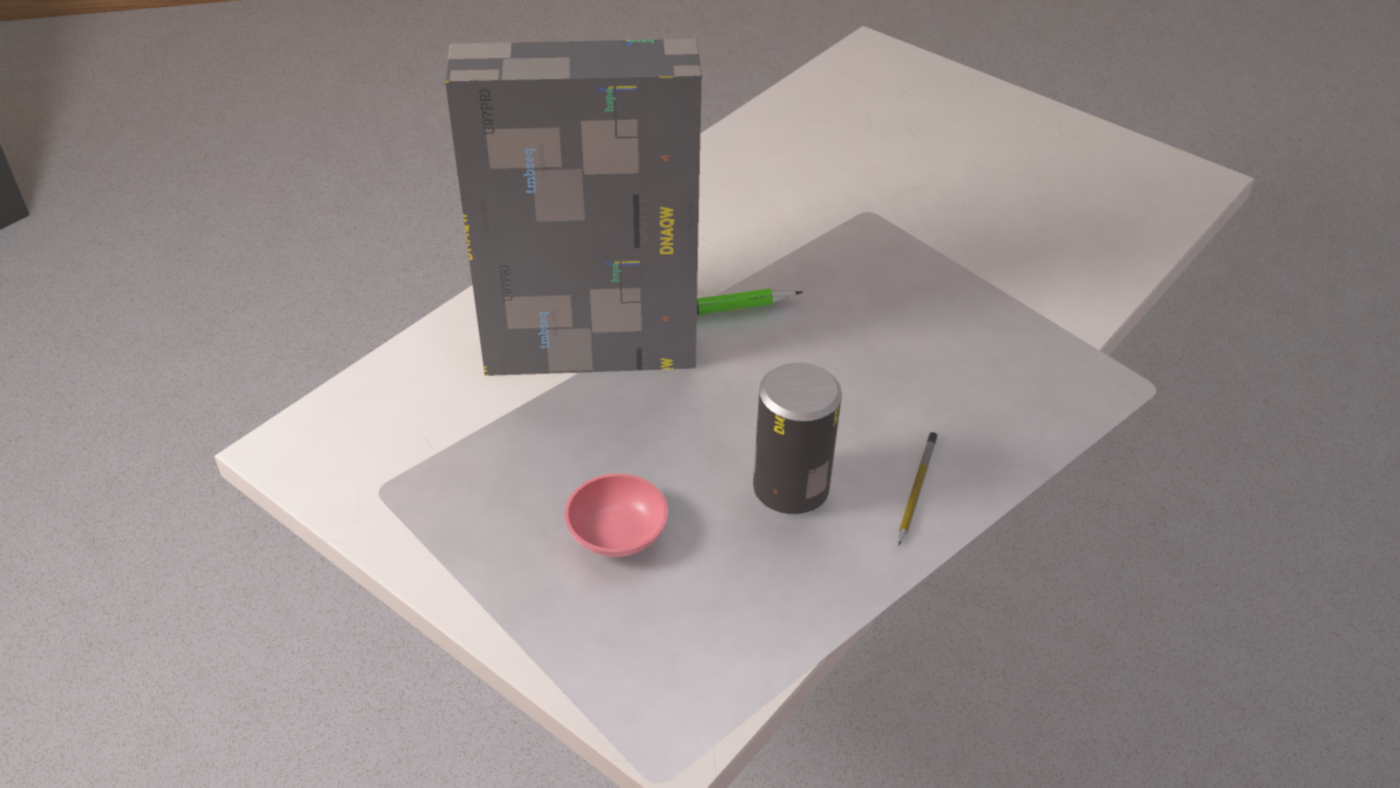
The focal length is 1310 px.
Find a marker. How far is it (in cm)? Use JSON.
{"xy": [742, 300], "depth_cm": 128.6}
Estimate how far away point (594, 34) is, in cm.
308.0
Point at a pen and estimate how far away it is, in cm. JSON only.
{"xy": [917, 486], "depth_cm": 112.1}
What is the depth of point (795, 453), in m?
1.047
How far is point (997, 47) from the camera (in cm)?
306.9
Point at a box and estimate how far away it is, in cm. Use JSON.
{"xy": [580, 201], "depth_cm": 109.0}
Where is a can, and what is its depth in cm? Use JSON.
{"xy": [796, 437], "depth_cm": 103.4}
